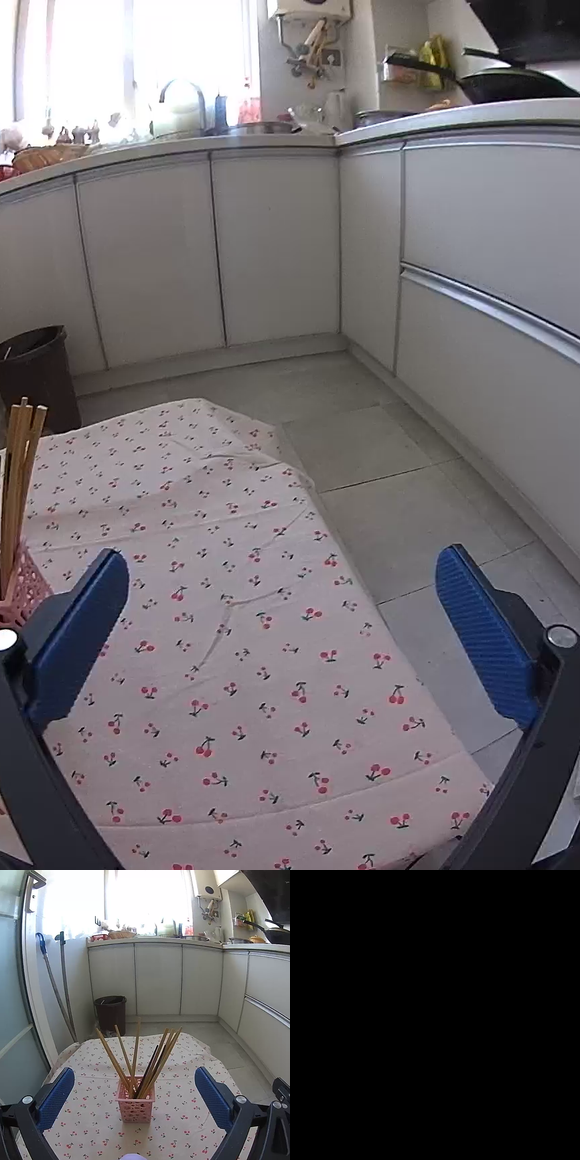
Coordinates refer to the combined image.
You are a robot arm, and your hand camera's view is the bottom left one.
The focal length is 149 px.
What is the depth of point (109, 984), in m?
1.25
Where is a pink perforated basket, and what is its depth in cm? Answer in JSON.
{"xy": [136, 1108], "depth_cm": 27.3}
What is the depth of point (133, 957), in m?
1.13
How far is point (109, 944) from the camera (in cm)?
109.1
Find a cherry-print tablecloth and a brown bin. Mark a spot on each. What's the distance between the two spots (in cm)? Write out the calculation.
Cherry-print tablecloth: pixel (92, 1123), depth ≈ 29.8 cm
Brown bin: pixel (111, 1015), depth ≈ 107.3 cm
Offset in the image plane ≈ 33.3 cm
Depth offset = 107.3 - 29.8 = 77.5 cm
Straight-line distance = √(offset in the image plane² + depth offset²) = √(33.3² + 77.5²) = 84.4 cm
